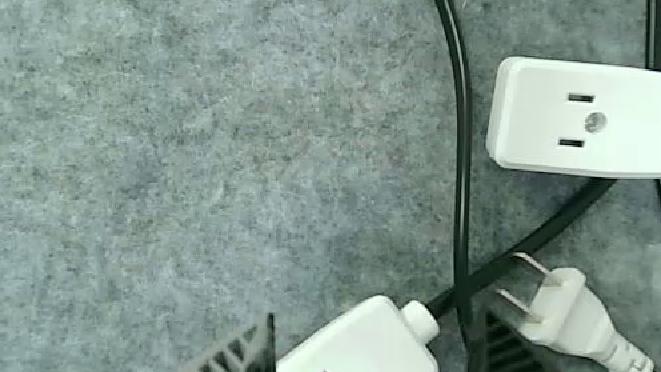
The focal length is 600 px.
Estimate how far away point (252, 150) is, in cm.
18.0
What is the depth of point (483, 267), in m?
0.174
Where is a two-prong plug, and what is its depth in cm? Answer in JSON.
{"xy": [567, 318], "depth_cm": 16.7}
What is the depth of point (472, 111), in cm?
18.4
